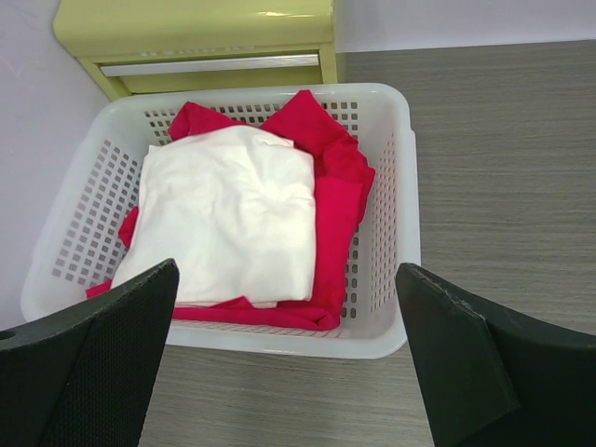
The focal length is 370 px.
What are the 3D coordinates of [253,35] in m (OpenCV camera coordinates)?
(-0.042, -0.176, 0.337)

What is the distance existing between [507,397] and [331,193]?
1.020 ft

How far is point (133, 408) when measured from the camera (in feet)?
0.354

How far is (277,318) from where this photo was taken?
0.340m

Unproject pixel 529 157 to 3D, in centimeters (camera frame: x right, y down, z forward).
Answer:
(26.8, -7.9, 42.1)

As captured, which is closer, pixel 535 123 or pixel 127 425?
pixel 127 425

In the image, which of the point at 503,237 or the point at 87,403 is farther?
the point at 503,237

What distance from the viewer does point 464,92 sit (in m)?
0.477

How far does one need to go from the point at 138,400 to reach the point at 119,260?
34.7 cm

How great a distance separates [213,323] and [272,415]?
0.106 m

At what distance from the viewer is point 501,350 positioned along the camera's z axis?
3.09 inches

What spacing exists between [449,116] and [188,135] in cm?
32.2

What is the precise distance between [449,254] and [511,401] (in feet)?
1.089

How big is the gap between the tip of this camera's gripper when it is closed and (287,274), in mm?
192

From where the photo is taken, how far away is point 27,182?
34.1 cm

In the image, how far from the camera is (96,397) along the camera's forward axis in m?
0.087

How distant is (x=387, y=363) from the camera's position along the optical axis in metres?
0.349

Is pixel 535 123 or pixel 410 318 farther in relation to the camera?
pixel 535 123

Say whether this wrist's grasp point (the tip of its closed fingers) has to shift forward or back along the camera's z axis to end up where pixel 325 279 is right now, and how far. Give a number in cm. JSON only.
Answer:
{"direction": "forward", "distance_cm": 20.5}

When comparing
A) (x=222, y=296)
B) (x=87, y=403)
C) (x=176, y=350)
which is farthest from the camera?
(x=176, y=350)

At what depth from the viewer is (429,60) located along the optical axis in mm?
511

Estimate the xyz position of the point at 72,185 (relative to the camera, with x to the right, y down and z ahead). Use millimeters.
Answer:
(-236, -41, 378)

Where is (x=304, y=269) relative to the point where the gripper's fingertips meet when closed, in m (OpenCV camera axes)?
(0.009, 0.023, 0.192)

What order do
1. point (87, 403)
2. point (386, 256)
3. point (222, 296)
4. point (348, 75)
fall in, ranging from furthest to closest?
point (348, 75) > point (222, 296) > point (386, 256) > point (87, 403)

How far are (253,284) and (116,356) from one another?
0.253 meters

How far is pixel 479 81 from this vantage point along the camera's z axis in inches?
18.93

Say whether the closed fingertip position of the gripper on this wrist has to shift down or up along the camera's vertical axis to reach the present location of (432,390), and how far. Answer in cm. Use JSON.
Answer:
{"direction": "down", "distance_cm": 3.5}
